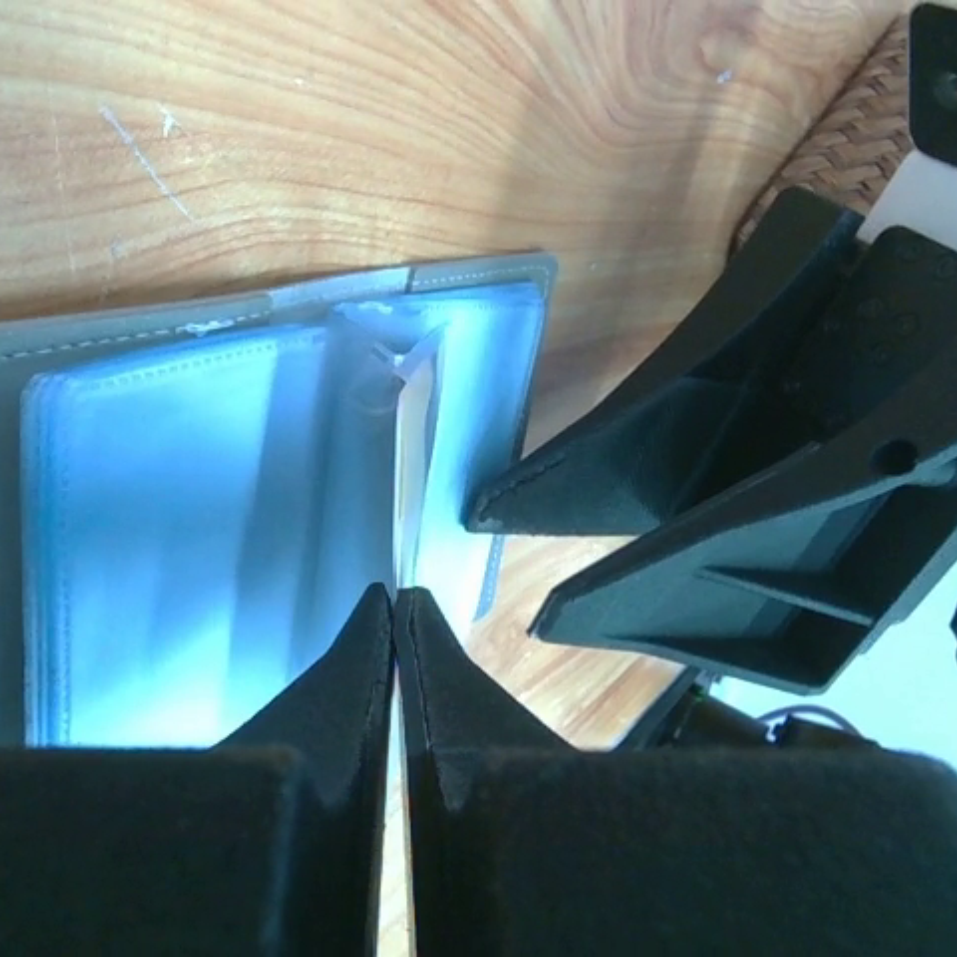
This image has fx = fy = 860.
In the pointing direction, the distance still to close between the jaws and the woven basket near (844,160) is 23.0 cm.
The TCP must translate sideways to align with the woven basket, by 16.6 cm right.
